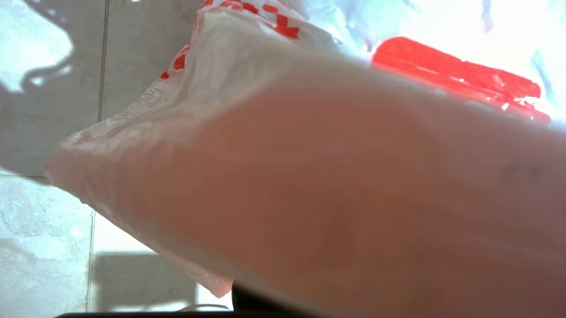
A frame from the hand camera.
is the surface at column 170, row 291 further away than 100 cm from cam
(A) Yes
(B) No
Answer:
B
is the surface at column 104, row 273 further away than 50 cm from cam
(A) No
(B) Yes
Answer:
A
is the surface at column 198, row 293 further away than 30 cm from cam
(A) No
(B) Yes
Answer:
B
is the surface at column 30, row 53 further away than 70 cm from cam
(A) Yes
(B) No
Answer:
B
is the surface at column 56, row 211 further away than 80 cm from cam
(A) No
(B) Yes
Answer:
A
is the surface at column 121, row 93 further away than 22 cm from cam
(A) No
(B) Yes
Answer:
B
